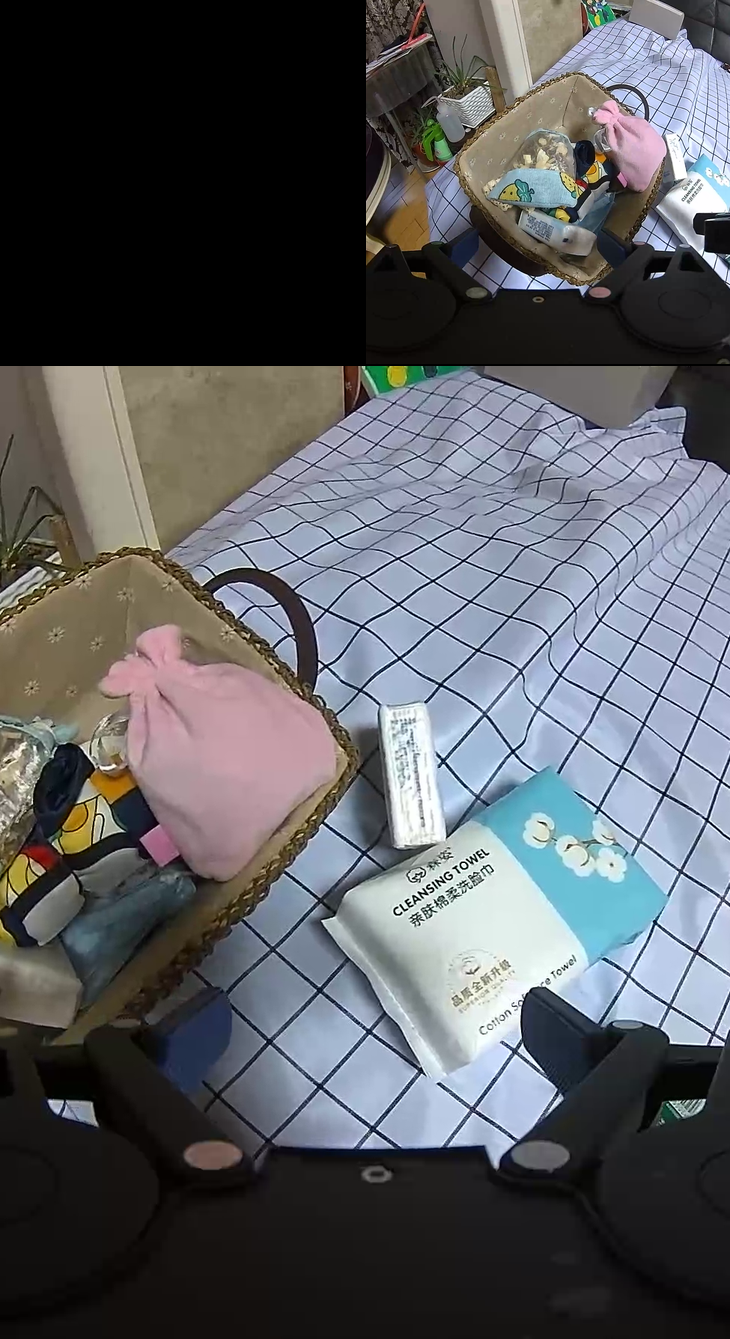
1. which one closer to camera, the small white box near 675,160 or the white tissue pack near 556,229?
The white tissue pack.
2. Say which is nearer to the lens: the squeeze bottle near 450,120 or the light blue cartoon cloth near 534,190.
The light blue cartoon cloth.
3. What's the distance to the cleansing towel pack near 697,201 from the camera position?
About 250 millimetres.
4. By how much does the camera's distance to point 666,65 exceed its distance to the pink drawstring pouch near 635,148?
About 256 millimetres.
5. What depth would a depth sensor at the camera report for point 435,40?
About 601 millimetres.
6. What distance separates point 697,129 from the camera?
About 366 millimetres.
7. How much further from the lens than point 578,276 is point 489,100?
About 424 millimetres.
